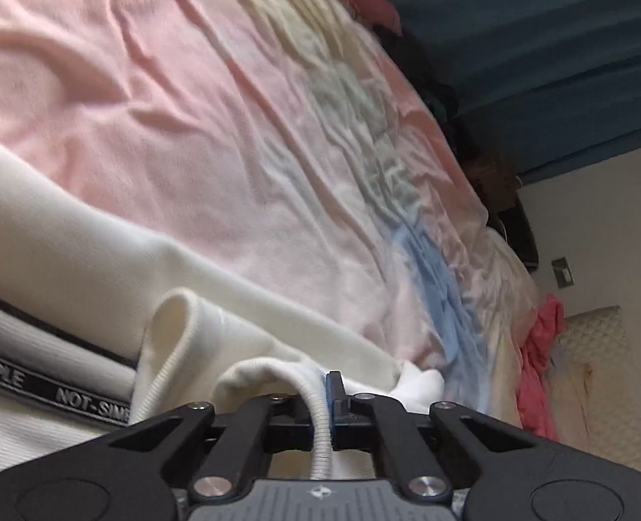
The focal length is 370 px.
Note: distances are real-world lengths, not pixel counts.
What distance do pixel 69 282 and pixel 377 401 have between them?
109 mm

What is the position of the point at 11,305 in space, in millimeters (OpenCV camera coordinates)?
(-104, 13, 90)

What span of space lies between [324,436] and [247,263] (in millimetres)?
123

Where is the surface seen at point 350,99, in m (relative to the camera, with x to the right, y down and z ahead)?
(0.033, -0.182, 0.386)

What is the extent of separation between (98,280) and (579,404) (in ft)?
4.807

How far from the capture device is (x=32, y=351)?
9.3 cm

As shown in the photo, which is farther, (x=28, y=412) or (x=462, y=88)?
(x=462, y=88)

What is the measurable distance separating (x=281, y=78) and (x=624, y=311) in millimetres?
1834

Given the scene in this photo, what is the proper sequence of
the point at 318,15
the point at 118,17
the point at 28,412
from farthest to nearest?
the point at 318,15 > the point at 118,17 > the point at 28,412

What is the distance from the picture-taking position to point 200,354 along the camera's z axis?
0.122m

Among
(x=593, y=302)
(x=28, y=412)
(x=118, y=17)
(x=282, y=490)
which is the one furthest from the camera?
(x=593, y=302)

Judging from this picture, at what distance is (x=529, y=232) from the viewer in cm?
172.1

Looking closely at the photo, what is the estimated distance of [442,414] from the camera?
8.6 centimetres

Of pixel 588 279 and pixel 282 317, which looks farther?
pixel 588 279

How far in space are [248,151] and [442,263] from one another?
314 millimetres

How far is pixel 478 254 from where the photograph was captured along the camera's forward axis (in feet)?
2.033

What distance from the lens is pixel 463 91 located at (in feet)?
5.299

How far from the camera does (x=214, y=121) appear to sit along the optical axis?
19.8 cm

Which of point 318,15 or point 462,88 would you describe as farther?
point 462,88

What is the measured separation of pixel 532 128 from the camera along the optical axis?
1.709 m

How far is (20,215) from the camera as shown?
3.59 inches

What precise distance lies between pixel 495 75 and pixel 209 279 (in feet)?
6.156

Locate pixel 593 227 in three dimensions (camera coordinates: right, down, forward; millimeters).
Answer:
(1489, -208, 1598)
